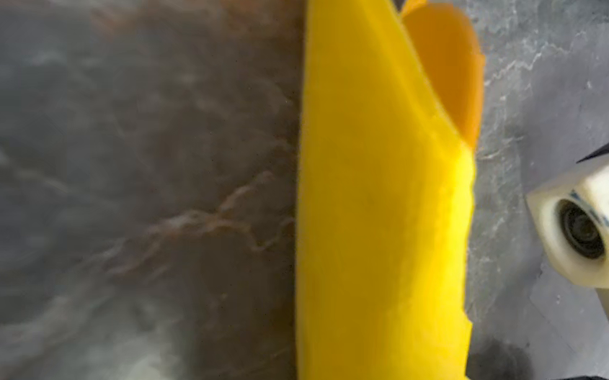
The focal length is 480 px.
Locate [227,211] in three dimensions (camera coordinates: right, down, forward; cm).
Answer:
(-1.1, 0.3, 7.9)

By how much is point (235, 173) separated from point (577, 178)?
0.272 feet

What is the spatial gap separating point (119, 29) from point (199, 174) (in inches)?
0.76

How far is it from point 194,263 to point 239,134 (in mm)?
19

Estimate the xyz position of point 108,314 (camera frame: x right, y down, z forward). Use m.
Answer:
(-0.024, 0.016, 0.070)

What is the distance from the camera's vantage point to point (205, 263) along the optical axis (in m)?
0.078

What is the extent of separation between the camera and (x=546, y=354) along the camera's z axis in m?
0.172

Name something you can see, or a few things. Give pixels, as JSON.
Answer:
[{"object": "utensils", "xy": [446, 67]}]

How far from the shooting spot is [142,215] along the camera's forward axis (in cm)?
7.2

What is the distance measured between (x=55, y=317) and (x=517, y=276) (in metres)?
0.128

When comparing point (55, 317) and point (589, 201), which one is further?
point (589, 201)

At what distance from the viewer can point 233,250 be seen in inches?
3.18

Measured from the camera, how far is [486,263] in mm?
132

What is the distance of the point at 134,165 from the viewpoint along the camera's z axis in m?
0.071

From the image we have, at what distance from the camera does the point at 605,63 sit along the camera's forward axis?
0.173 m

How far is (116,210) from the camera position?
0.070 meters

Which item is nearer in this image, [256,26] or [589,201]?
[256,26]
